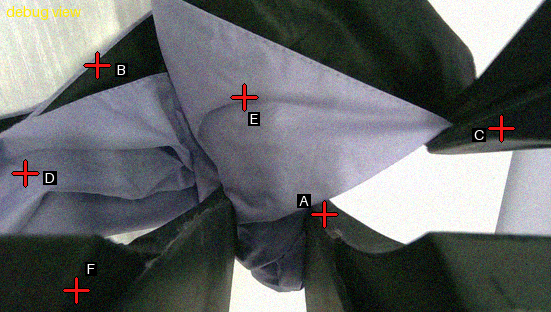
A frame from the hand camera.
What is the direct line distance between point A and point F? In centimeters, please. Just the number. 7.9
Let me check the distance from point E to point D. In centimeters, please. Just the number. 9.0
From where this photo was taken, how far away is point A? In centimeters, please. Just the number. 9.9
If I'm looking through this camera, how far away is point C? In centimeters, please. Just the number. 7.4
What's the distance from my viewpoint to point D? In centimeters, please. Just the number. 10.6
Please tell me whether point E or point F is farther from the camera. point E
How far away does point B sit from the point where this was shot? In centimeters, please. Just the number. 11.7
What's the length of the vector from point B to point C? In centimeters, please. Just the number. 14.5
